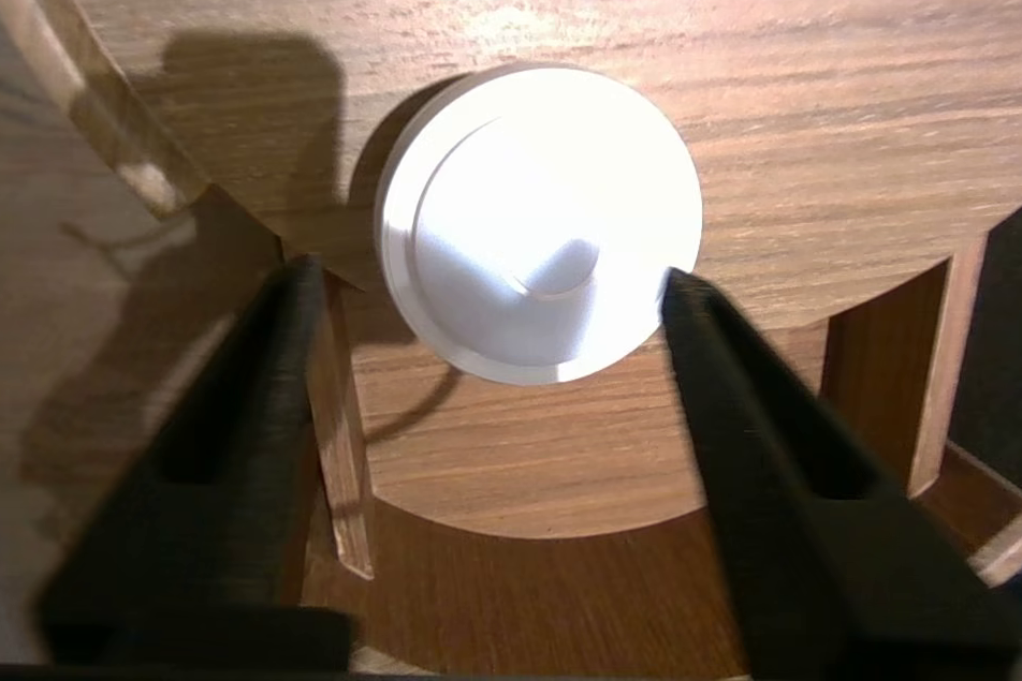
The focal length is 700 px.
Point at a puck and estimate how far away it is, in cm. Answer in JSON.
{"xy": [537, 221], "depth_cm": 15.2}
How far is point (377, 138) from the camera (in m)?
0.206
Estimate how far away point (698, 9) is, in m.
0.200
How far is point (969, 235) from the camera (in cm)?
22.9
